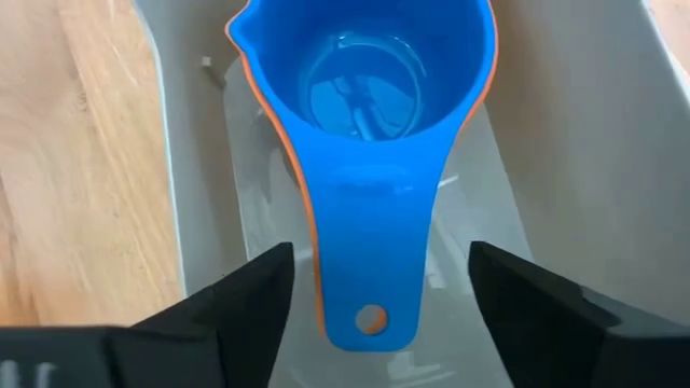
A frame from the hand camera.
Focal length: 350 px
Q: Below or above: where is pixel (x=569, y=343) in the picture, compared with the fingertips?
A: Below.
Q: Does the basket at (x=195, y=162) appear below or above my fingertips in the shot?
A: Above.
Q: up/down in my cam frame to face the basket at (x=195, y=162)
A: Up.
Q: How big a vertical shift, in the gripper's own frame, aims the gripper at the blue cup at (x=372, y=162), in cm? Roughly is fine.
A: Up by 3 cm.
